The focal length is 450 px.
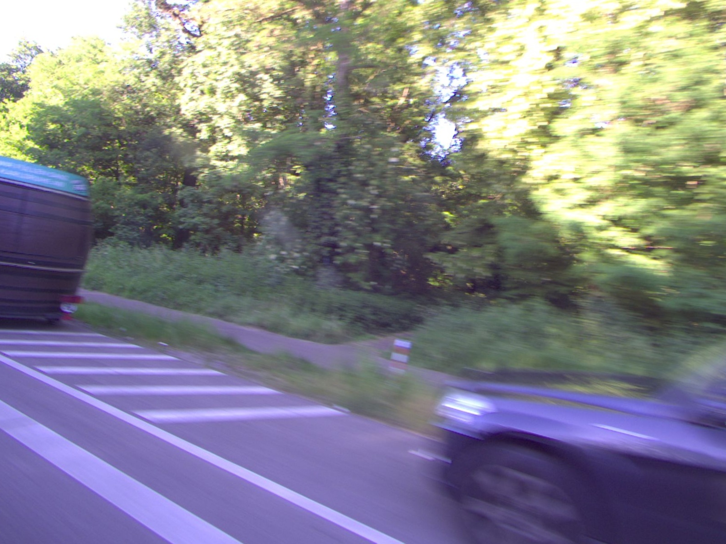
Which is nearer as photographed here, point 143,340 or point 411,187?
point 143,340

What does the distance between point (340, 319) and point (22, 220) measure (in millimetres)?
7074

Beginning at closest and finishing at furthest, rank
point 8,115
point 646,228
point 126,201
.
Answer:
1. point 646,228
2. point 126,201
3. point 8,115

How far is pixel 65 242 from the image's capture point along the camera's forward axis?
25.8 ft

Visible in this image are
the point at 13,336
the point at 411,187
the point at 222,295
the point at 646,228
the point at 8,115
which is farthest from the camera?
the point at 8,115

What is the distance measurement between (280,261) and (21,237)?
26.2 feet

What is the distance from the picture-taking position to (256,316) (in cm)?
1208

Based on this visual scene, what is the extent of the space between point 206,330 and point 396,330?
20.2 ft

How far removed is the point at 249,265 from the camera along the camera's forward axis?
14993 millimetres

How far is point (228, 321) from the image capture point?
470 inches

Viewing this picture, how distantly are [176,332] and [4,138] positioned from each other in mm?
28605

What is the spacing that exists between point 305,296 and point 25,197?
6715 mm

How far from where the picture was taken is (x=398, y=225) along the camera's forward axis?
13.6m

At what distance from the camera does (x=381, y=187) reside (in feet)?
44.1

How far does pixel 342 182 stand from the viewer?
13252 mm

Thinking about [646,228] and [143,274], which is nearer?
[646,228]

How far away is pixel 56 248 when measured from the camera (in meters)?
7.71

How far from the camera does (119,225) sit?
20722mm

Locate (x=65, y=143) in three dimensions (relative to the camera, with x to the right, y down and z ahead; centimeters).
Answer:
(-1623, -677, 2532)

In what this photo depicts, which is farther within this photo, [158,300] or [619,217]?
[158,300]

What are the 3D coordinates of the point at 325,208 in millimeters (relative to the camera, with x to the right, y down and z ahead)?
(-1139, -1856, 13739)

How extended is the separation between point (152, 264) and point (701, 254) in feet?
51.8

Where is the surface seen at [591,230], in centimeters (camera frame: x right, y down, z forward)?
(463, -81, 891)
